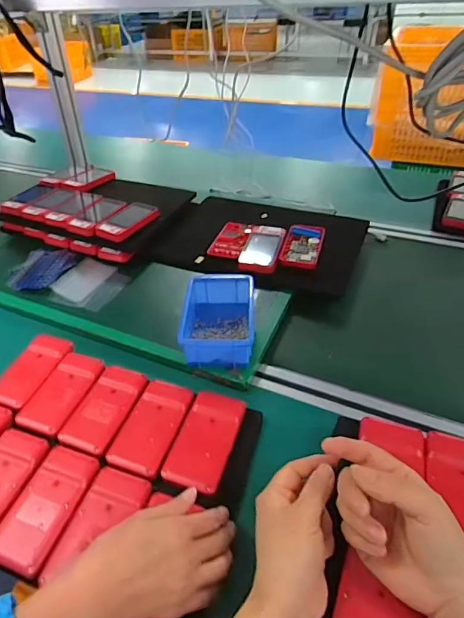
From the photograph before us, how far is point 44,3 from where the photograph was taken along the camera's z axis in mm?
457

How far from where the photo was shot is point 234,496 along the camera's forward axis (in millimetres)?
484

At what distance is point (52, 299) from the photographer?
72.8cm

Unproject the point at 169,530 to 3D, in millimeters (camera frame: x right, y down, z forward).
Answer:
(-54, 186, 387)

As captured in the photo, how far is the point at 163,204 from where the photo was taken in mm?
967

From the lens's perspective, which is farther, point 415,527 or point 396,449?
point 396,449

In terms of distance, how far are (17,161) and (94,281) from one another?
1.140 metres

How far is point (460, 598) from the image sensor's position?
325 millimetres

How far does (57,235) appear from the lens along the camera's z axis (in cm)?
83.3

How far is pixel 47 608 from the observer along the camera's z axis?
13.42 inches

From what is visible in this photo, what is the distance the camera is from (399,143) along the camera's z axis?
2082 millimetres

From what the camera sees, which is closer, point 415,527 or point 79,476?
point 415,527

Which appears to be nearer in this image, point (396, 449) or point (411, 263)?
point (396, 449)

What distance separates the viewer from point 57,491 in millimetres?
470

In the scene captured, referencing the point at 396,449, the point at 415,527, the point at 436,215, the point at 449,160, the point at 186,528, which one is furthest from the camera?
the point at 449,160

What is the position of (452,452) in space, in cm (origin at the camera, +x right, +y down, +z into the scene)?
(21.7, 14.0, 46.8)

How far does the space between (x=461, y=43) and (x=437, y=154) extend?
1.861 metres

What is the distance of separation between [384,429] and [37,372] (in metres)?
0.438

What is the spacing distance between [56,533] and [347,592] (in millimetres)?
271

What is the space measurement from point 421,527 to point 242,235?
602mm

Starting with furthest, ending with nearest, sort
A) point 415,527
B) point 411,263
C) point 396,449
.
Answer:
1. point 411,263
2. point 396,449
3. point 415,527

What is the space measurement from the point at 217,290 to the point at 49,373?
27.2 centimetres

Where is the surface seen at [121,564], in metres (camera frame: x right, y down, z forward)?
(-0.091, 0.205, 0.370)
